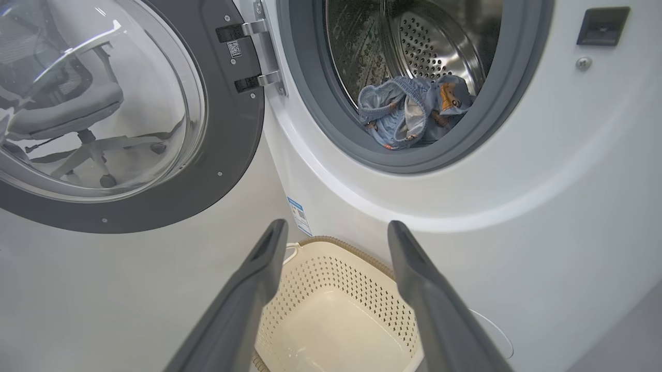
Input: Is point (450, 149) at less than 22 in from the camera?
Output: yes
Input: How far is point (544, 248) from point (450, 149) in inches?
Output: About 5 in.
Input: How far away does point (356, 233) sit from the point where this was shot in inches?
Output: Maybe 19 in.
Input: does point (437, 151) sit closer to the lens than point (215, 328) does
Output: no
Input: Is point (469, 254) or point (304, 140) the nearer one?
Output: Point (469, 254), by the look of it.
